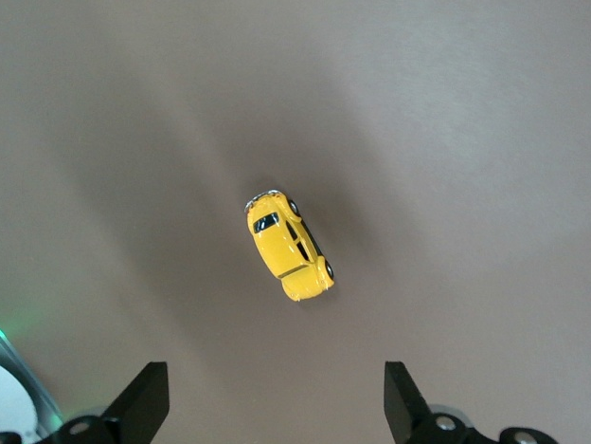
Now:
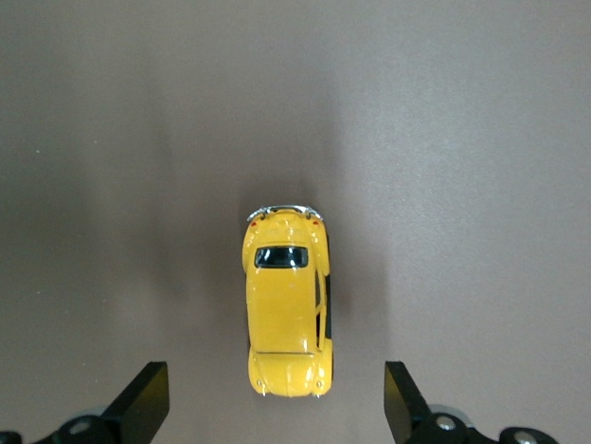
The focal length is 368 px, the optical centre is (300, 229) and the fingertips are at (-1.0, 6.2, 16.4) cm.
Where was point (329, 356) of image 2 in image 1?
[322, 264]
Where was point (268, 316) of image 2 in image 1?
[273, 256]
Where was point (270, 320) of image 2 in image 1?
[276, 257]
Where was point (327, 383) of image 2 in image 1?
[328, 281]
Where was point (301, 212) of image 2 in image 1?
[269, 194]
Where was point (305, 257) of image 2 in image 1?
[277, 217]
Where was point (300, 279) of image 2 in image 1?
[280, 229]
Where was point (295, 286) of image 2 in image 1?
[279, 233]
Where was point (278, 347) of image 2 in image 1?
[287, 269]
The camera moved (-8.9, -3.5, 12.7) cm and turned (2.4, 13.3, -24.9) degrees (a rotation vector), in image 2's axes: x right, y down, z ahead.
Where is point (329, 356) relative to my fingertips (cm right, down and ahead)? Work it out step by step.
Same point in image 1: (322, 264)
Lens distortion: small
With the camera's turn undone = (322, 264) rotated by (-2.4, -13.3, 24.9) degrees = (218, 268)
Shift in x = 218 − 329 = -111 px
Pixels from centre = 218 − 300 = -82 px
Depth = (focal length × move right − pixels from centre × move ahead) ÷ shift = (368 × (-8.9) − (-82) × 12.7) ÷ (-111) = (-3275.2 − (-1041.4)) ÷ (-111) = -2233.8 ÷ (-111) = 20.1 cm
Right of the camera = (x − centre x) × depth ÷ focal length = (329 − 300) × 20.1 ÷ 368 = 1.6 cm
Down from the camera = (y − centre y) × depth ÷ focal length = (356 − 229) × 20.1 ÷ 368 = 6.9 cm
Offset = (right, down, depth) − fingertips = (1.6, 6.9, 20.1) − (-1.0, 6.2, 16.4) = (2.6, 0.7, 3.7) cm
Between the fingers? no
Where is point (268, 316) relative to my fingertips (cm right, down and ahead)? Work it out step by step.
Same point in image 1: (273, 256)
Lens distortion: small
With the camera's turn undone = (273, 256) rotated by (-2.4, -13.3, 24.9) degrees = (174, 239)
Shift in x = 174 − 268 = -94 px
Pixels from centre = 174 − 300 = -126 px
Depth = (focal length × move right − pixels from centre × move ahead) ÷ shift = (368 × (-8.9) − (-126) × 12.7) ÷ (-94) = (-3275.2 − (-1600.2)) ÷ (-94) = -1675 ÷ (-94) = 17.8 cm
Right of the camera = (x − centre x) × depth ÷ focal length = (268 − 300) × 17.8 ÷ 368 = -1.5 cm
Down from the camera = (y − centre y) × depth ÷ focal length = (316 − 229) × 17.8 ÷ 368 = 4.2 cm
Offset = (right, down, depth) − fingertips = (-1.5, 4.2, 17.8) − (-1.0, 6.2, 16.4) = (-0.5, -2.0, 1.4) cm
Between the fingers? no
